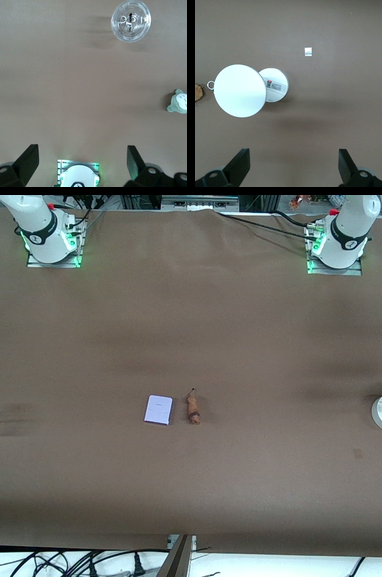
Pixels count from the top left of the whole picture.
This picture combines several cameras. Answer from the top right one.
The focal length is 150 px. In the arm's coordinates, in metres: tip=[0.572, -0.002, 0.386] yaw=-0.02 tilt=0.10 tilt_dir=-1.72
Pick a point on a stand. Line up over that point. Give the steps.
Stand: pixel (240, 91)
Going straight down, the gripper lands at: (302, 92)
Error right in the image ≈ -0.128 m
Error up in the image ≈ 0.043 m
Image right, in the arm's axes = (cos(yaw), sin(yaw)) = (cos(-0.02), sin(-0.02)) = (1.000, -0.020)
Image up, in the arm's axes = (-sin(yaw), cos(yaw)) = (0.020, 1.000)
Move = error right × image right + error up × image up = -0.128 × (1.000, -0.020) + 0.043 × (0.020, 1.000) = (-0.127, 0.046) m
Goal = tip + move = (0.572, -0.002) + (-0.127, 0.046) = (0.445, 0.044) m
Distance to move = √((-0.127)² + 0.046²) = 0.135 m
Lined up before moving (within 0.02 m)? 0.135 ≥ 0.02, so no
